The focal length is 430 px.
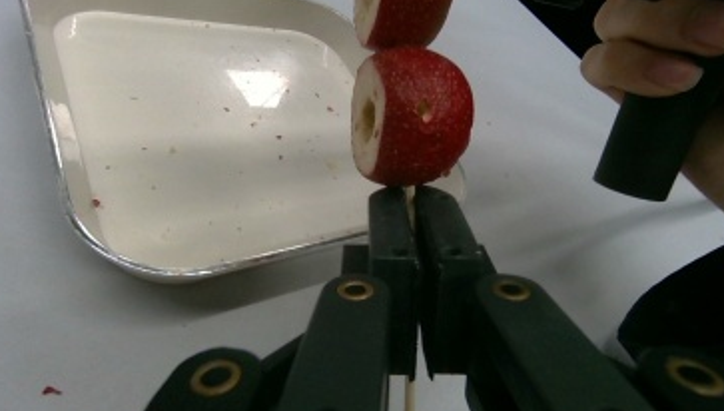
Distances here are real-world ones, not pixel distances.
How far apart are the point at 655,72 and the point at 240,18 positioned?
0.186 meters

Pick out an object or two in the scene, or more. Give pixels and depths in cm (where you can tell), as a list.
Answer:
- small metal tray (88,236): 10.9 cm
- thin wooden skewer (407,402)

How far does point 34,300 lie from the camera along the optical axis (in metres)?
0.111

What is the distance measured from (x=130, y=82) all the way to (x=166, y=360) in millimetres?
110

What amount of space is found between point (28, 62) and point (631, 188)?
0.711 ft

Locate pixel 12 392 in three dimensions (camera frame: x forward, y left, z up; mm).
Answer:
(99, 79, -42)

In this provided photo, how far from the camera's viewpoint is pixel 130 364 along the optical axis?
4.40 inches

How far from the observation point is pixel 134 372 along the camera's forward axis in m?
0.111

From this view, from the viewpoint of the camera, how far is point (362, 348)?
5.8 cm

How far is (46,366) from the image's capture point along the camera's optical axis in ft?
0.342

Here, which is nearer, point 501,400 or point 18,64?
point 501,400

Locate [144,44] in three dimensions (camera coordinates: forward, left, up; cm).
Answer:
(18.3, 9.3, 6.9)

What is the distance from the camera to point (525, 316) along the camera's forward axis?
64mm

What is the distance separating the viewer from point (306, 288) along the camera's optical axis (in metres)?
0.147

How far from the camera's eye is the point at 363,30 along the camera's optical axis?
0.111m

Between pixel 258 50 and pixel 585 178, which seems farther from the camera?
pixel 585 178

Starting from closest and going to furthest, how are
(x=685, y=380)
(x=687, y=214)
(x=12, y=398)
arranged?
(x=685, y=380)
(x=12, y=398)
(x=687, y=214)

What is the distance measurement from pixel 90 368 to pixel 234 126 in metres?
0.100
